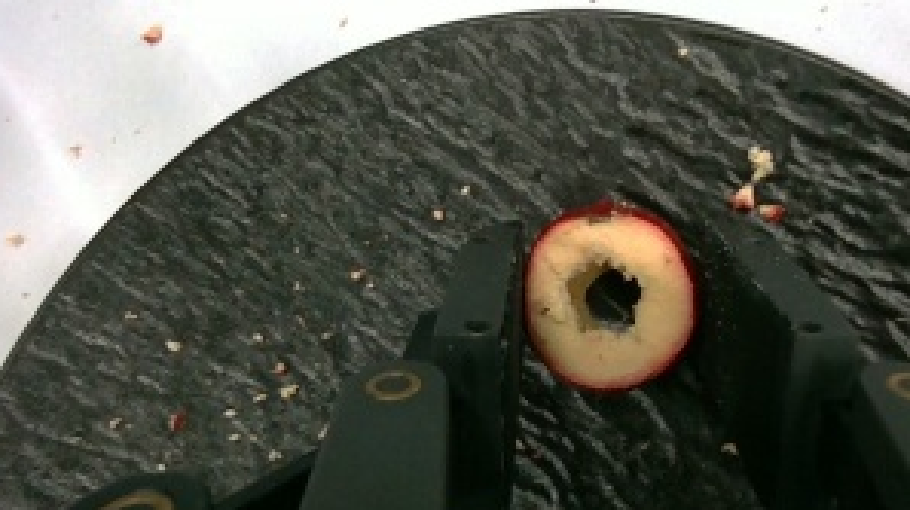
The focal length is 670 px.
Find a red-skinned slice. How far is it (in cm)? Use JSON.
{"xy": [606, 258], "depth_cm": 8.6}
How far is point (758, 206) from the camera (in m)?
0.113
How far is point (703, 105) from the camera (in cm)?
11.4
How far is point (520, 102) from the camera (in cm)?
12.0
